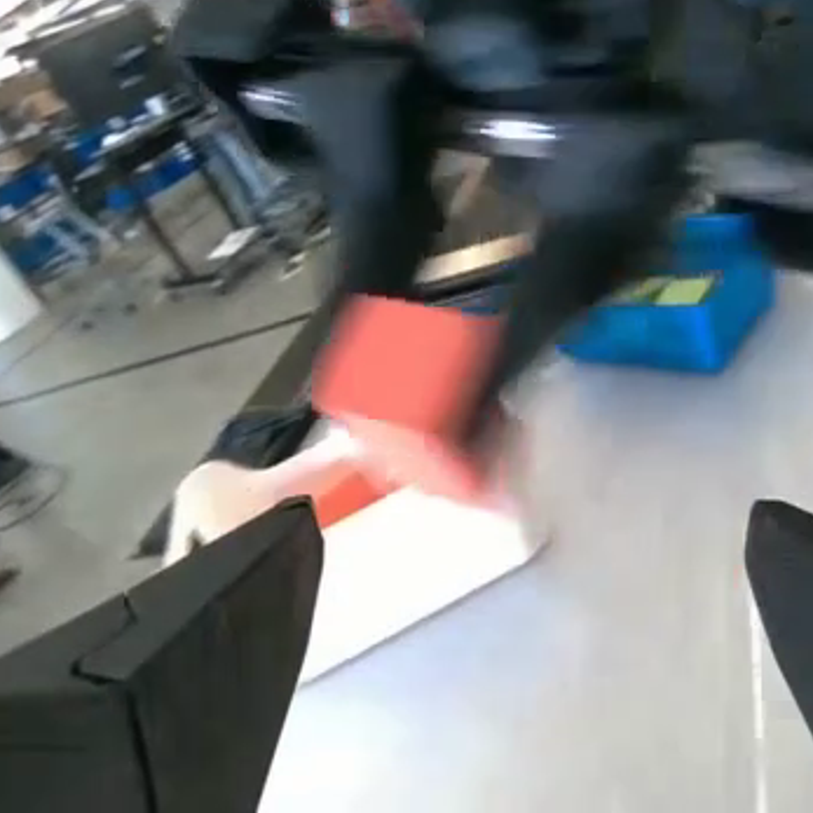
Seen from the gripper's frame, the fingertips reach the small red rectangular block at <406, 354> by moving 2 centimetres to the left, 1 centimetre up and 5 centimetres forward.
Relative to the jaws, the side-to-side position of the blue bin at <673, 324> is 11 centimetres to the right.
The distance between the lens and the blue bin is 46 centimetres.
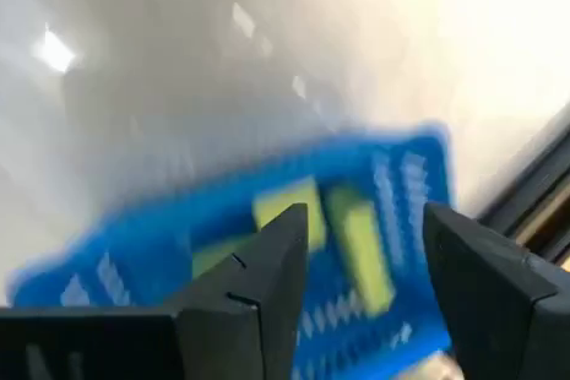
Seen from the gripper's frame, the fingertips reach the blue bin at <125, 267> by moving 11 centimetres to the left, 6 centimetres down and 5 centimetres forward.
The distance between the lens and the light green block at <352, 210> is 18 centimetres.
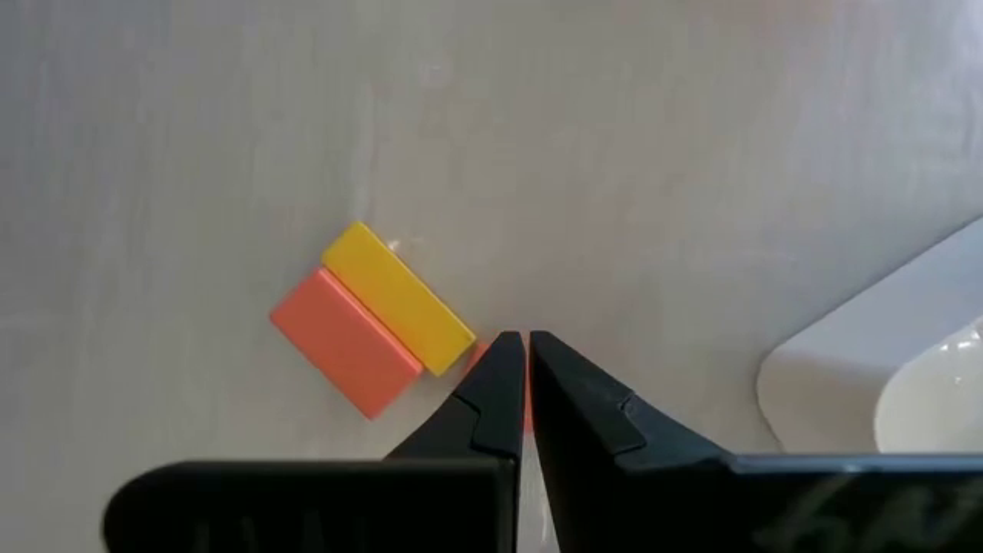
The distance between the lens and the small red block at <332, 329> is 21 centimetres.
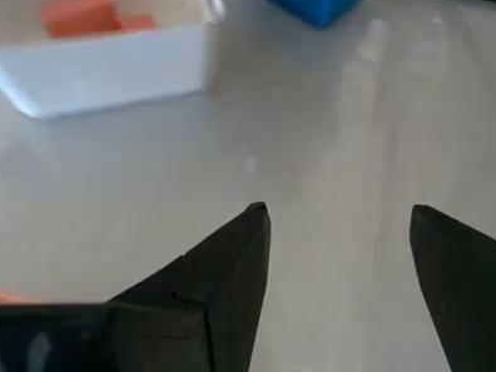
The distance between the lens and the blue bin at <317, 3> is 46 centimetres.
